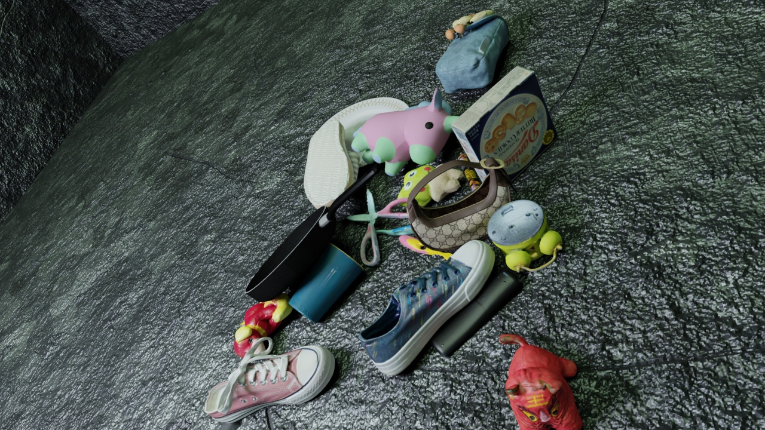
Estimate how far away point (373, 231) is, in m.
0.96
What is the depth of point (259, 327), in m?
0.92
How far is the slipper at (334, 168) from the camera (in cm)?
110.4
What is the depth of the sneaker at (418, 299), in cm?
77.5
